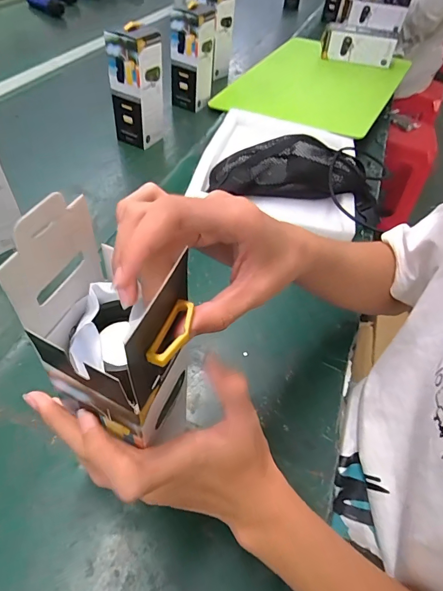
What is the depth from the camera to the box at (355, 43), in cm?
111.1
